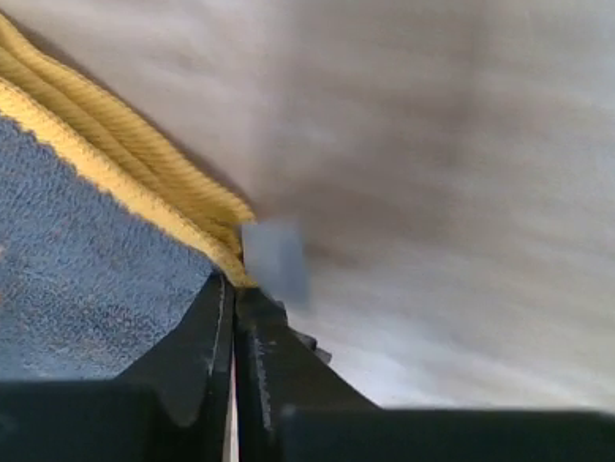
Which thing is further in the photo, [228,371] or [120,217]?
[120,217]

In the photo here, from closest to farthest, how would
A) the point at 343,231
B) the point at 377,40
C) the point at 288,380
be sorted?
the point at 288,380, the point at 377,40, the point at 343,231

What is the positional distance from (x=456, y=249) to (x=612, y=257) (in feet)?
0.092

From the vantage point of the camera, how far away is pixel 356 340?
0.151m

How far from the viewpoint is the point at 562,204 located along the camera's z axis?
0.118 metres

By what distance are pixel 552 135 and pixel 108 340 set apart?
0.377ft

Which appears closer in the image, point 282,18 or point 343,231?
point 282,18

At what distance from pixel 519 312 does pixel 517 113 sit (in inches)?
1.72

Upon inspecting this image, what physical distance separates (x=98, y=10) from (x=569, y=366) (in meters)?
0.124

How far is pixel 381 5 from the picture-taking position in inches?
4.28

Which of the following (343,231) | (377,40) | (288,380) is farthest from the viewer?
(343,231)

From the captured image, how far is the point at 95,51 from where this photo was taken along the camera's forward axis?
13.0 centimetres

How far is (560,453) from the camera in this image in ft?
0.112

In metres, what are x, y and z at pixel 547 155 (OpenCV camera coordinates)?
(0.043, -0.013, 0.114)

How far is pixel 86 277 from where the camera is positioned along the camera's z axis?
0.152 metres

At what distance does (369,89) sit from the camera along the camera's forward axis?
117 mm

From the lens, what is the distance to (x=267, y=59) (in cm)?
12.0

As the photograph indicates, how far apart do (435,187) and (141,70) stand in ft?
0.216

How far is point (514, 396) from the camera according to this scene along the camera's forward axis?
145 mm

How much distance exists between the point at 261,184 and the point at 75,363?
0.253 ft

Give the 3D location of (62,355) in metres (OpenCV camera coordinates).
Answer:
(-0.068, 0.034, 0.166)

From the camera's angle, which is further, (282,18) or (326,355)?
(326,355)

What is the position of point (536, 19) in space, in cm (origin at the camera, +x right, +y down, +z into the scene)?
(3.7, -3.4, 10.3)
